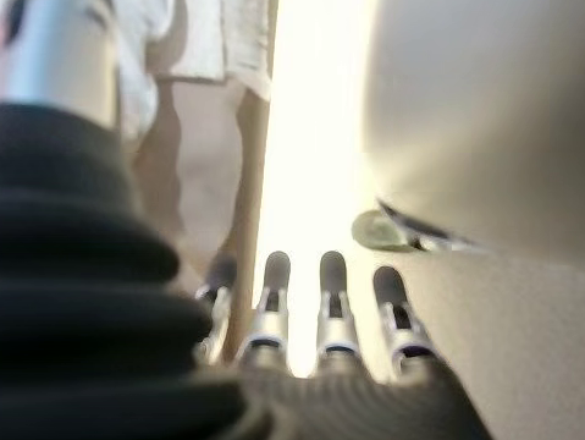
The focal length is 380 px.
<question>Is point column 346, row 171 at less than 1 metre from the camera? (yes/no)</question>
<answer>Yes.</answer>
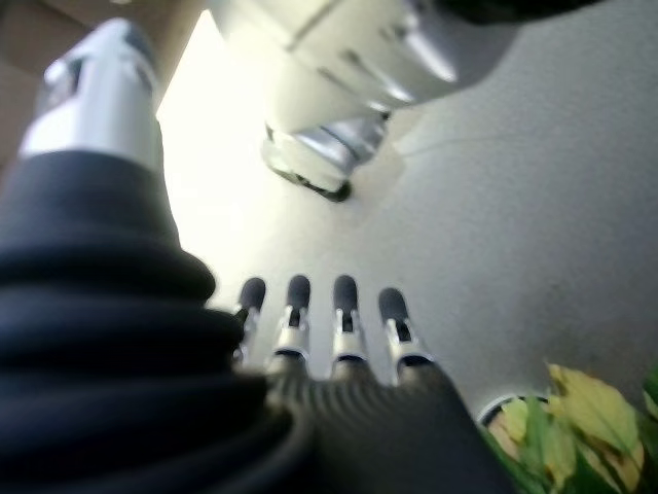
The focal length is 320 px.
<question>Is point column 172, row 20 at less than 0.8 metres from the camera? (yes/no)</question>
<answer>Yes.</answer>
